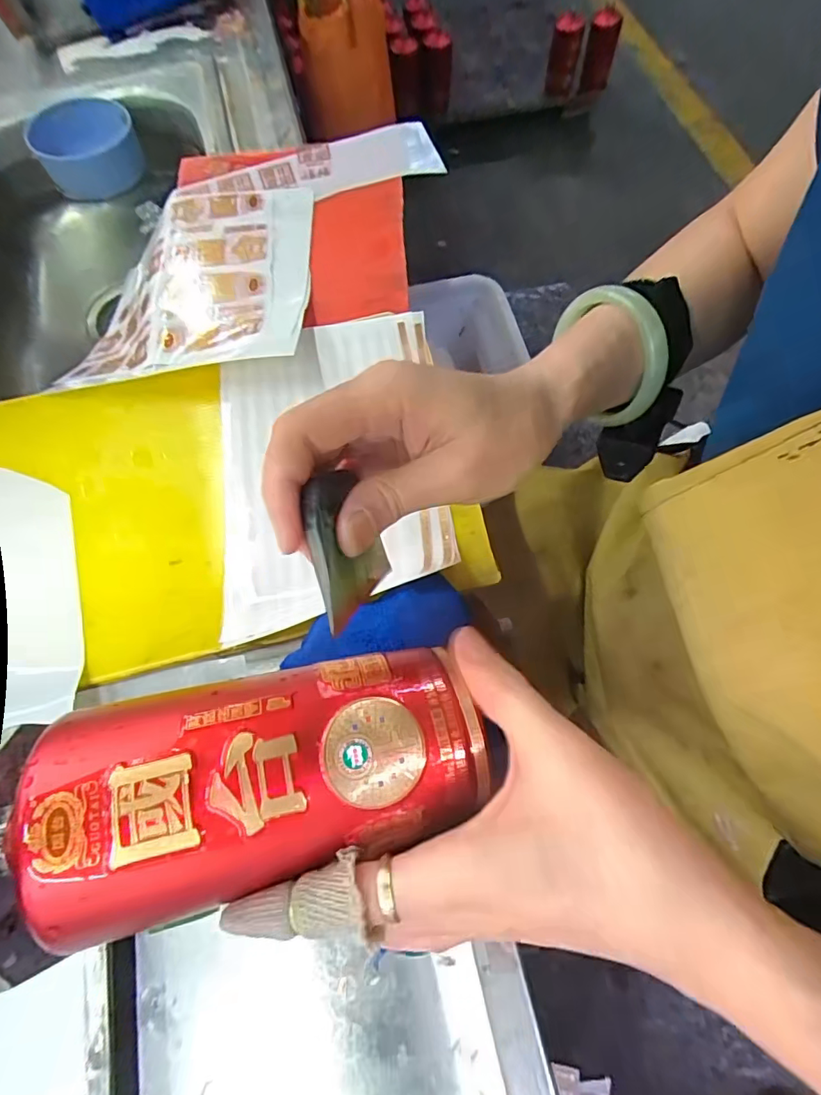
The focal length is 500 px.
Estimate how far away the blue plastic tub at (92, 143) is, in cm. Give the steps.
Edge pixels: (29, 149), (143, 149)
Physical size ≈ 13.1 cm
Size in pixels = 143 − 29 = 114 px
Depth = focal length × physical size / size in pixels = 500 × 13.1 / 114 = 57.5 cm
